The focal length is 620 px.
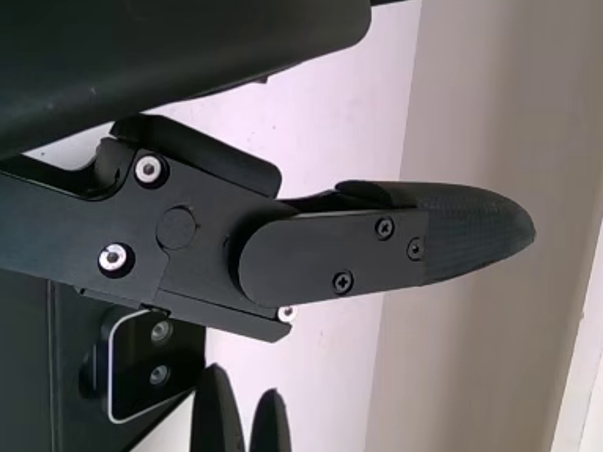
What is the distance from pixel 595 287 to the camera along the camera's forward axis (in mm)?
606

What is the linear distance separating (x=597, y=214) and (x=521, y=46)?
0.188 meters

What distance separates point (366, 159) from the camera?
0.519 m

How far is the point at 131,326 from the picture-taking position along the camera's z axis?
209 millimetres

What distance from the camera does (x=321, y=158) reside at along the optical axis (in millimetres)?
428

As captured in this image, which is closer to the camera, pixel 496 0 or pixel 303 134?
pixel 303 134

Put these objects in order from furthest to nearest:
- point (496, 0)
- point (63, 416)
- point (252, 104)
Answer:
point (496, 0) > point (252, 104) > point (63, 416)

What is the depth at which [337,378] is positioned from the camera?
21.06 inches

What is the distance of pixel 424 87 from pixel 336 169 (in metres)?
0.259

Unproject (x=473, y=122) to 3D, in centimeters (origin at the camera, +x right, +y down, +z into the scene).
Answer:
(18.6, -11.3, 65.7)

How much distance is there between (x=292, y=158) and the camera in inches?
15.11

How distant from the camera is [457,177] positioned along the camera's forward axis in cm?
67.5

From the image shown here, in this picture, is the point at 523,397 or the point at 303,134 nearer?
the point at 303,134

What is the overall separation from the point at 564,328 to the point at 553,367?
47 mm

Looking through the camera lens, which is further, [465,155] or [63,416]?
[465,155]

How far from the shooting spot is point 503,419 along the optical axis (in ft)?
2.341

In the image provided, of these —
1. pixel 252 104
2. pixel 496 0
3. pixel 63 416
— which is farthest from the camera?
pixel 496 0

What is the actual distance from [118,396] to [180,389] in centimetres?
3.3

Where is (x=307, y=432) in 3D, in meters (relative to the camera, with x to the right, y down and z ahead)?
(0.005, 0.158, 0.493)

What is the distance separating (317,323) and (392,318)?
0.974ft

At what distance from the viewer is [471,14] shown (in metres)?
0.632

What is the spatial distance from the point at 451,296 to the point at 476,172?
14.6 centimetres

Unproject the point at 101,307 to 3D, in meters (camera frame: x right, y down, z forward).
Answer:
(-0.063, 0.025, 0.199)
